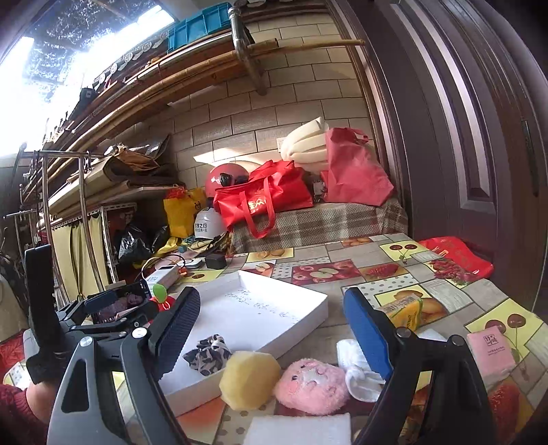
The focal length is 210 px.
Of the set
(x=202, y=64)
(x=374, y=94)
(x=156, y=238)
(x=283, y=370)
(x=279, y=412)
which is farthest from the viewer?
(x=156, y=238)

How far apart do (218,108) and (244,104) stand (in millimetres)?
175

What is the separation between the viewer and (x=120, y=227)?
1.062 m

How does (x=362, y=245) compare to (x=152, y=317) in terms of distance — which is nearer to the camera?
(x=152, y=317)

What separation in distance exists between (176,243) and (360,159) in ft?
3.167

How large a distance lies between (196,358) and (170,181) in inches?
45.00

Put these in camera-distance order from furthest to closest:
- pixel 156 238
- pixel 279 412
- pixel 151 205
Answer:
1. pixel 151 205
2. pixel 156 238
3. pixel 279 412

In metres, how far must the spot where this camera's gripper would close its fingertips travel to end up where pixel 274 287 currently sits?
0.284

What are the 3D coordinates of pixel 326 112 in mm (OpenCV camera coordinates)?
(316, -690, 1046)

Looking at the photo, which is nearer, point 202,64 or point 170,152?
point 202,64

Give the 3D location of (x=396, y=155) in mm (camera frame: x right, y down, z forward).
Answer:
(542, -332, 758)

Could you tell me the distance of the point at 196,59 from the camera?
2.269 feet

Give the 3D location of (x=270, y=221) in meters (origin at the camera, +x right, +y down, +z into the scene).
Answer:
(-0.005, -0.042, 0.801)

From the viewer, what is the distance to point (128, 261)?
987mm

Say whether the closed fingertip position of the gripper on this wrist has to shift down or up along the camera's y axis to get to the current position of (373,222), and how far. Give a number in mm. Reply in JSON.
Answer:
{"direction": "up", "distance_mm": 73}

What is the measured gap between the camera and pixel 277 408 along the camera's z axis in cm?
16.1

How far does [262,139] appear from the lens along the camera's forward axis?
3.737 feet

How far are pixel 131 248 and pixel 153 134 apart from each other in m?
0.847

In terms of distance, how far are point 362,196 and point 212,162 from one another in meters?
0.901

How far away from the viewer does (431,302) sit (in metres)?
0.265

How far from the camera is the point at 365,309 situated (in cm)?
8.8

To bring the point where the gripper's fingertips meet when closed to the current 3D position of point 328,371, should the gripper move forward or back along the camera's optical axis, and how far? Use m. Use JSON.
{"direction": "forward", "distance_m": 0.033}

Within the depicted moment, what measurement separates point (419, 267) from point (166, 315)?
1.616 feet

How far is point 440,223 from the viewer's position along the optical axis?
27.13 inches

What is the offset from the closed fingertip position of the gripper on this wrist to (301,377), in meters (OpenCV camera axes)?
(0.027, 0.100, 0.033)

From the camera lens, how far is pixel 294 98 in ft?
3.475
